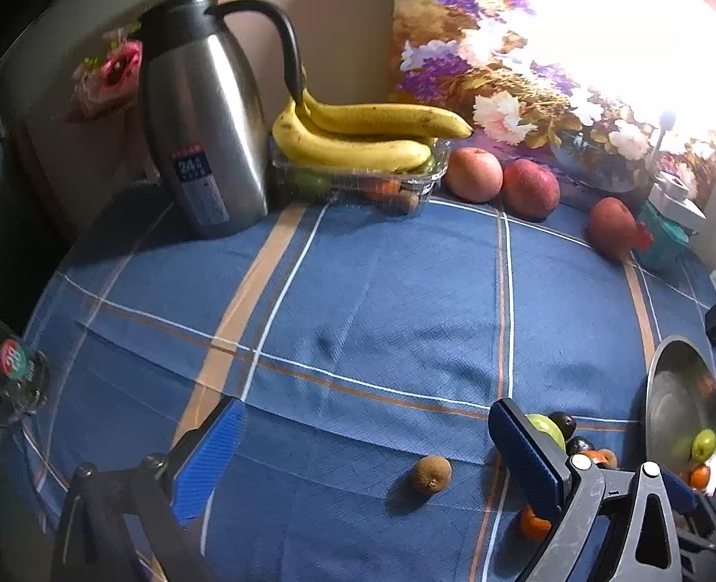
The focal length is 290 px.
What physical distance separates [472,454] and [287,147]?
325 mm

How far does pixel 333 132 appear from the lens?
0.296 meters

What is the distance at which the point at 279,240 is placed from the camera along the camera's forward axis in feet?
0.949

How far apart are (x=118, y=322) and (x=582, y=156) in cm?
61.0

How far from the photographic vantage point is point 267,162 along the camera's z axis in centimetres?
29.0

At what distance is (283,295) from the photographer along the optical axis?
0.250m

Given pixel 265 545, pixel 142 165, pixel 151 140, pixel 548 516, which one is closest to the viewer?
pixel 548 516

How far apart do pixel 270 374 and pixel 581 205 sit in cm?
46.4

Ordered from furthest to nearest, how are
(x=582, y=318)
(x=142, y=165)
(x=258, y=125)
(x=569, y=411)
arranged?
(x=142, y=165)
(x=258, y=125)
(x=582, y=318)
(x=569, y=411)

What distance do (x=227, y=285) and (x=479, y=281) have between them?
0.237 m

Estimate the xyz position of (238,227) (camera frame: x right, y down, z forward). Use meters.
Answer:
(-0.130, -0.071, 0.296)

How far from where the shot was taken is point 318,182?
0.986 feet

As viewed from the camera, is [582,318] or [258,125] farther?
[258,125]

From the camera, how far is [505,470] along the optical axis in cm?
16.0

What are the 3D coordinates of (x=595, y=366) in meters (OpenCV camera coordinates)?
(0.224, 0.066, 0.201)

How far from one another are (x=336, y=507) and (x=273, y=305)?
16.8 centimetres

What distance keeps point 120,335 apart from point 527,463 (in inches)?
13.28

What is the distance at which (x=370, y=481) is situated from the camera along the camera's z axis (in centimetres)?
16.3

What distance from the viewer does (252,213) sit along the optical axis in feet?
0.974

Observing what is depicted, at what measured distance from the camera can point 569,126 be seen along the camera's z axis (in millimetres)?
267

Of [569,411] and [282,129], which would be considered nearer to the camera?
[569,411]

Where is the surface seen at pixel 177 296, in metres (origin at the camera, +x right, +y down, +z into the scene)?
(-0.180, 0.002, 0.251)
